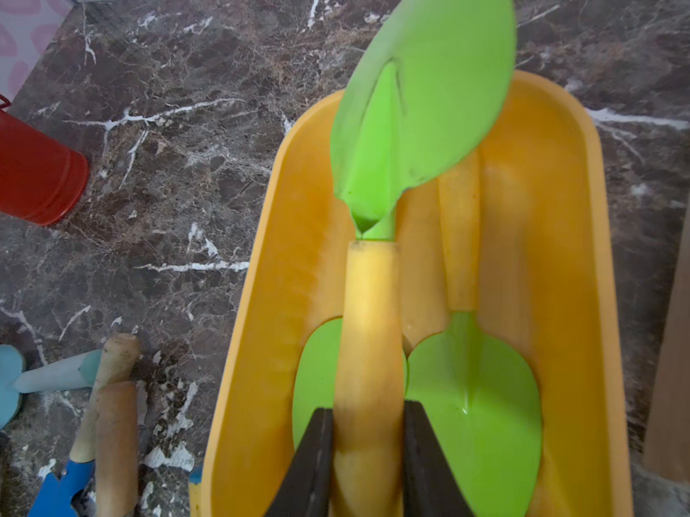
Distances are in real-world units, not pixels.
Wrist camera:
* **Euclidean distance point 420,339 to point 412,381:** 24mm
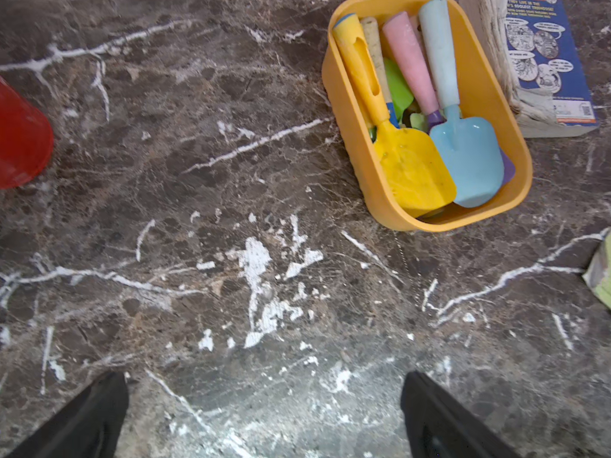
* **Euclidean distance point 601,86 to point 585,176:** 138mm
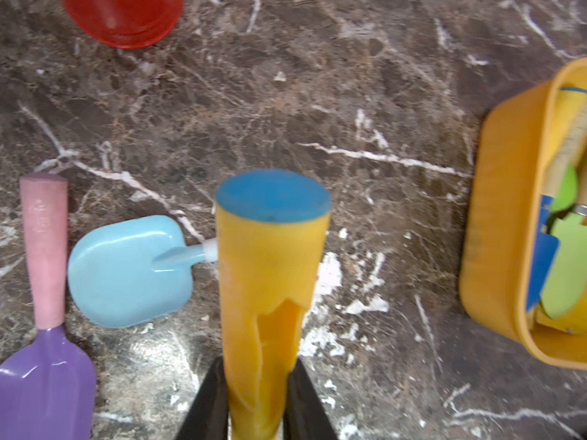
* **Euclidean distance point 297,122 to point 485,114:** 215mm
